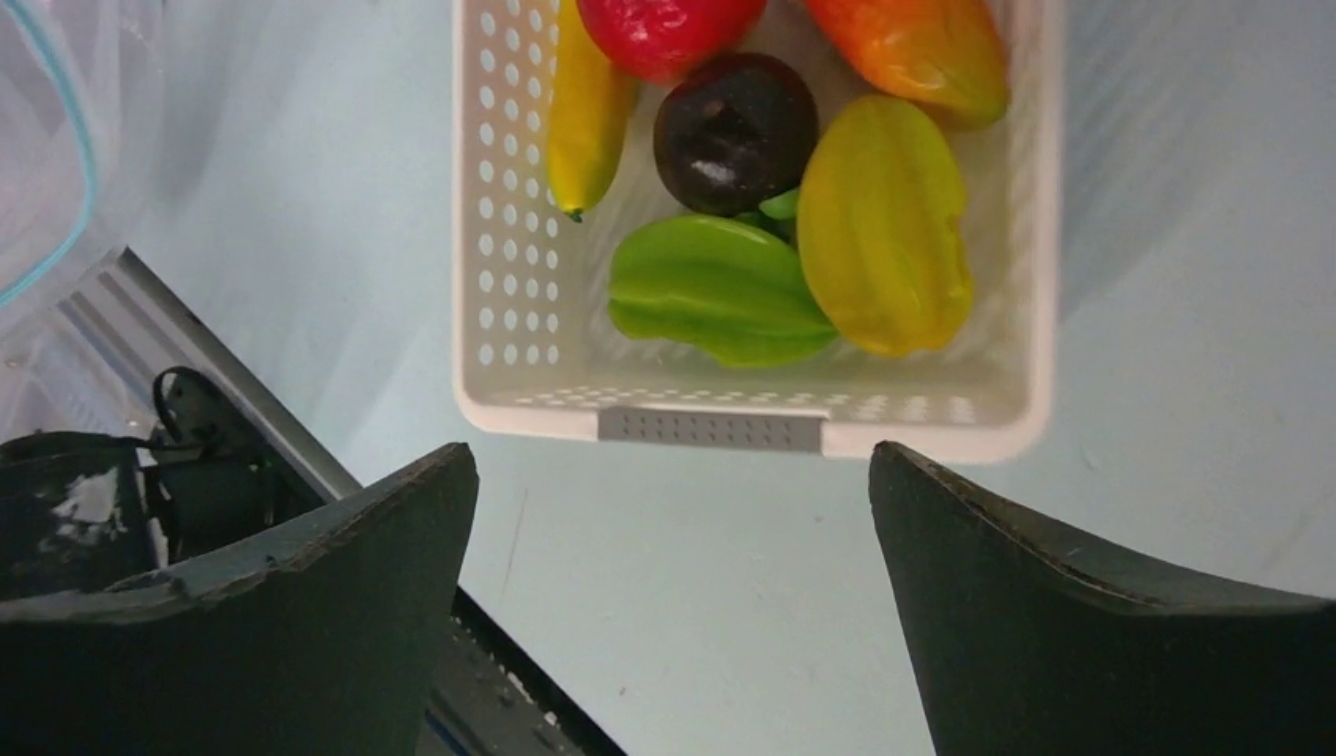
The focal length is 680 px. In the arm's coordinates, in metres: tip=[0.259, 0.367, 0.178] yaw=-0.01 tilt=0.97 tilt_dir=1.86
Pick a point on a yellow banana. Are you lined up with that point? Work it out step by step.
Yellow banana: pixel (591, 87)
Spot straight below the gripper: (768, 438)
Gap right in the picture ≈ -0.086 m
Gap up in the picture ≈ 0.147 m
Picture right, in the arm's axes = (cos(yaw), sin(yaw)) = (cos(-0.01), sin(-0.01)) = (1.000, -0.010)
Picture up, in the arm's axes = (-sin(yaw), cos(yaw)) = (0.010, 1.000)
Move = gap right * picture right + gap up * picture up = -0.086 * (1.000, -0.010) + 0.147 * (0.010, 1.000) = (-0.085, 0.148) m
Goal = tip + move = (0.259, 0.367) + (-0.085, 0.148) = (0.174, 0.515) m
Distance to move = sqrt((-0.085)^2 + 0.148^2) = 0.171 m
Lined up (within 0.02 m)? 0.171 >= 0.02, so no
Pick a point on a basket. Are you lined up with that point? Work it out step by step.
Basket: pixel (558, 378)
Spot straight below the gripper: (768, 438)
Gap right in the picture ≈ -0.115 m
Gap up in the picture ≈ 0.023 m
Picture right, in the arm's axes = (cos(yaw), sin(yaw)) = (cos(-0.01), sin(-0.01)) = (1.000, -0.010)
Picture up, in the arm's axes = (-sin(yaw), cos(yaw)) = (0.010, 1.000)
Move = gap right * picture right + gap up * picture up = -0.115 * (1.000, -0.010) + 0.023 * (0.010, 1.000) = (-0.115, 0.024) m
Goal = tip + move = (0.259, 0.367) + (-0.115, 0.024) = (0.144, 0.391) m
Distance to move = sqrt((-0.115)^2 + 0.024^2) = 0.117 m
Lined up (within 0.02 m)? 0.117 >= 0.02, so no
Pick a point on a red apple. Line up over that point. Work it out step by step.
Red apple: pixel (656, 35)
Spot straight below the gripper: (768, 438)
Gap right in the picture ≈ -0.047 m
Gap up in the picture ≈ 0.151 m
Picture right, in the arm's axes = (cos(yaw), sin(yaw)) = (cos(-0.01), sin(-0.01)) = (1.000, -0.010)
Picture up, in the arm's axes = (-sin(yaw), cos(yaw)) = (0.010, 1.000)
Move = gap right * picture right + gap up * picture up = -0.047 * (1.000, -0.010) + 0.151 * (0.010, 1.000) = (-0.045, 0.151) m
Goal = tip + move = (0.259, 0.367) + (-0.045, 0.151) = (0.214, 0.518) m
Distance to move = sqrt((-0.045)^2 + 0.151^2) = 0.158 m
Lined up to begin with (within 0.02 m)? 0.158 >= 0.02, so no
